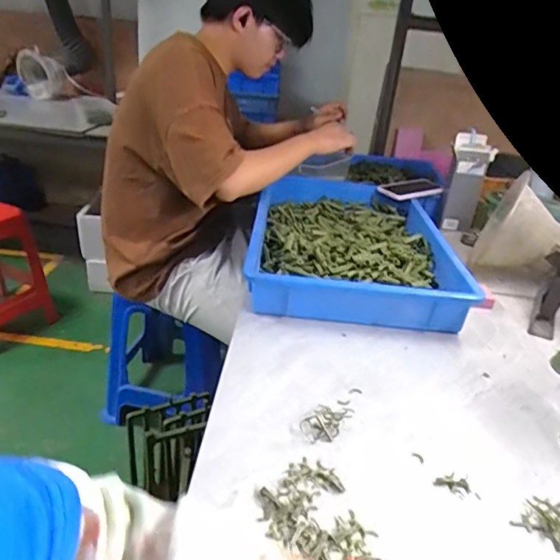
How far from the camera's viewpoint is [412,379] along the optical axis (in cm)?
67.0

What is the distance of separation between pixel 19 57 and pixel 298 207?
1495mm

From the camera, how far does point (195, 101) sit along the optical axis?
103.2 centimetres

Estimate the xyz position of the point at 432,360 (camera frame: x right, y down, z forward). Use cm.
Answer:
(22.2, 11.7, 71.8)

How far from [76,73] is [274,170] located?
1374mm

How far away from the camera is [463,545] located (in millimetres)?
458

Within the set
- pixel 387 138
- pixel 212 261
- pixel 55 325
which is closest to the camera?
pixel 212 261

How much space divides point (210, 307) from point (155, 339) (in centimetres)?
59.7

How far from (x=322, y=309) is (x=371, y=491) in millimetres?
329

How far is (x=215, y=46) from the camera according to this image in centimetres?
107.5

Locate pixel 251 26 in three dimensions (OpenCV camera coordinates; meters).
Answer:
(-0.063, -0.562, 1.092)

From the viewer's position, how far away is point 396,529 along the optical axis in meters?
0.46

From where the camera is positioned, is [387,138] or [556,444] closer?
[556,444]

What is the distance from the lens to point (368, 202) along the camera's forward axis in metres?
1.23

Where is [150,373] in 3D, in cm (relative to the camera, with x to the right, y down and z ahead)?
(-48.3, 35.1, 184.1)

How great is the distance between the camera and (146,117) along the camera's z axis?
3.266ft

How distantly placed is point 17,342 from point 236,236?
1.07 meters

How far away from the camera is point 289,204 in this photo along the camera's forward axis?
116.6 centimetres

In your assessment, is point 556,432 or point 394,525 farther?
point 556,432

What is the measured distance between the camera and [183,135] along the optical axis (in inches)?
39.98

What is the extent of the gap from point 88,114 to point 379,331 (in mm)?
1584

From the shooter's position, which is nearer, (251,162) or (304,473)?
(304,473)

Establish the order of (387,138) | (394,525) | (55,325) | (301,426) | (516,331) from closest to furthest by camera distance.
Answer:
1. (394,525)
2. (301,426)
3. (516,331)
4. (387,138)
5. (55,325)
